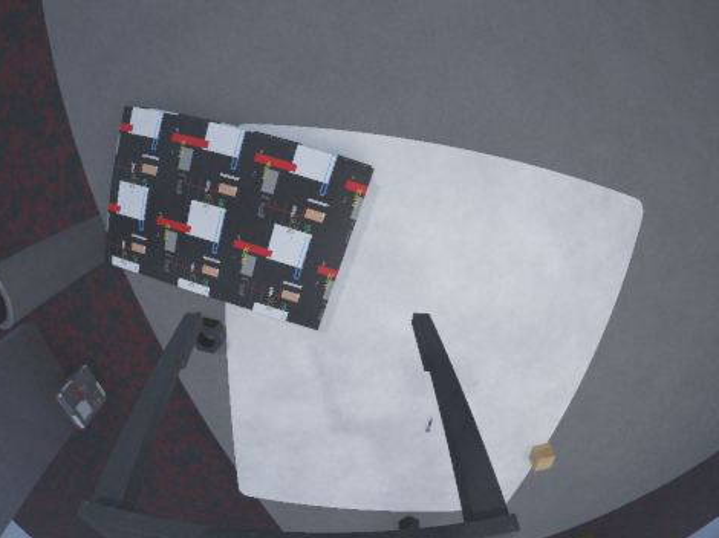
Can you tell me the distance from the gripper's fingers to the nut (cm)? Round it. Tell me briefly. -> The gap is 24 cm.
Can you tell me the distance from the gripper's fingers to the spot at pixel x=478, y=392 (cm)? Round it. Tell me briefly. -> The gap is 31 cm.
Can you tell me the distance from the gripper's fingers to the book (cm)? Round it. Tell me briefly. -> The gap is 17 cm.
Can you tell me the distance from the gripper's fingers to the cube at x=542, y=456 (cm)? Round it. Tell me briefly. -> The gap is 45 cm.
